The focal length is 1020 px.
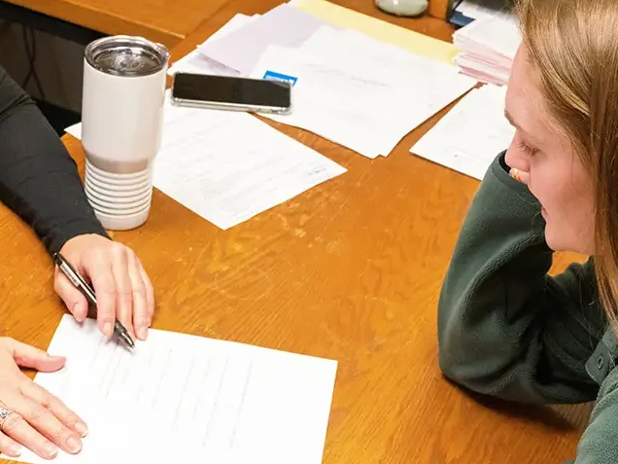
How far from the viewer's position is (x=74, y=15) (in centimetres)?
162

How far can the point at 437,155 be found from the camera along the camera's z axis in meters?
1.35

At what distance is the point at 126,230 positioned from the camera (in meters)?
1.16

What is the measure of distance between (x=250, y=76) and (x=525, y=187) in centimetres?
62

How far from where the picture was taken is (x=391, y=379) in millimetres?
984

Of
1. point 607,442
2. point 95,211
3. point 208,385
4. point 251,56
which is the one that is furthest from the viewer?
point 251,56

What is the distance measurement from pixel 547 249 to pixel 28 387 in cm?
49

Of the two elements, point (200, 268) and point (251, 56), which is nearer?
point (200, 268)

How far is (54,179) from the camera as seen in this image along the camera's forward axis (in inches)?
45.1

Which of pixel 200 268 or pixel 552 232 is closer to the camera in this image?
pixel 552 232

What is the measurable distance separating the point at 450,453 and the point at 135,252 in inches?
16.4

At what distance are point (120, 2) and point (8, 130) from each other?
0.48 m

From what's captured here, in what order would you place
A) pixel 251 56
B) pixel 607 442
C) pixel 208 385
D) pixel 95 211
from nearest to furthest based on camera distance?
pixel 607 442 → pixel 208 385 → pixel 95 211 → pixel 251 56

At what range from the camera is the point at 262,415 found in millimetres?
923

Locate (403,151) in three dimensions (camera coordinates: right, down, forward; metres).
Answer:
(0.13, -0.11, 1.36)

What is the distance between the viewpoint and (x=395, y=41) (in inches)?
64.2

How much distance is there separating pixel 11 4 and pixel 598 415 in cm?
126

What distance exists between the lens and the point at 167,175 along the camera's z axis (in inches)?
48.8

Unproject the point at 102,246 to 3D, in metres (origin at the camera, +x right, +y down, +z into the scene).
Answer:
(-0.22, 0.02, 1.06)

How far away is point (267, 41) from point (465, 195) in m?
0.45

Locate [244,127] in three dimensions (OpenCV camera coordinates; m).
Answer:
(-0.09, -0.14, 1.36)

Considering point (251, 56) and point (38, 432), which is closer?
point (38, 432)

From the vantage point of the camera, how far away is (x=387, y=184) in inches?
50.5
